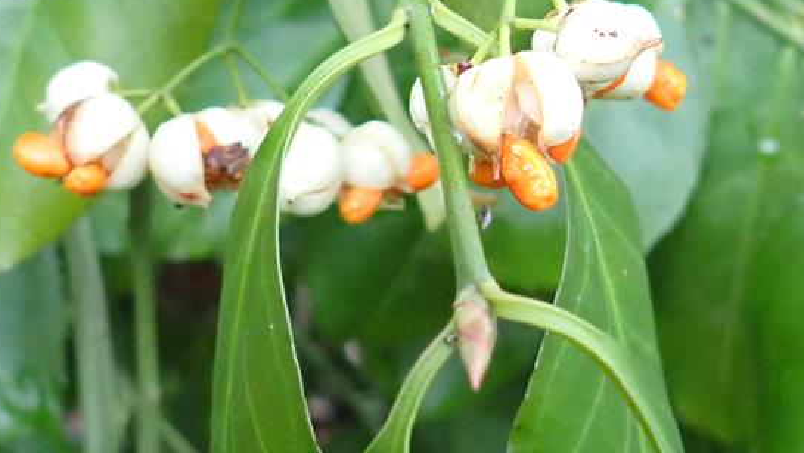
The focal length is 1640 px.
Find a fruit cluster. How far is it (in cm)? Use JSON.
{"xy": [217, 149], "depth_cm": 14.1}
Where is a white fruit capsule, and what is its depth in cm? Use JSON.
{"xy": [518, 102], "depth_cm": 11.8}
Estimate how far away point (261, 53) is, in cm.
18.7
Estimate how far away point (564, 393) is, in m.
0.13
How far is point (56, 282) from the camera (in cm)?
18.3
